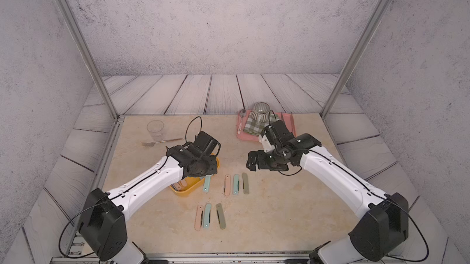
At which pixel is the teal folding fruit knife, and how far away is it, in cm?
(207, 207), 89.0 cm
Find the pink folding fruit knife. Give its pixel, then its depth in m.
(227, 187), 0.951 m
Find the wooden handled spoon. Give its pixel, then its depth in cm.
(150, 144), 109.9 cm
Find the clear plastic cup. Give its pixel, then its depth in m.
(156, 127), 1.125 m
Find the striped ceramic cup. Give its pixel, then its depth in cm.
(261, 111), 122.1 cm
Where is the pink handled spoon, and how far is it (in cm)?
(242, 112), 123.1 cm
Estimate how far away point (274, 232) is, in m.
0.835
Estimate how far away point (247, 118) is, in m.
1.206
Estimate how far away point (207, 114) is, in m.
1.276
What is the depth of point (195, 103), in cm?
121.2
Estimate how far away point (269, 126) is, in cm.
65.3
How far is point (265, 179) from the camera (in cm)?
97.8
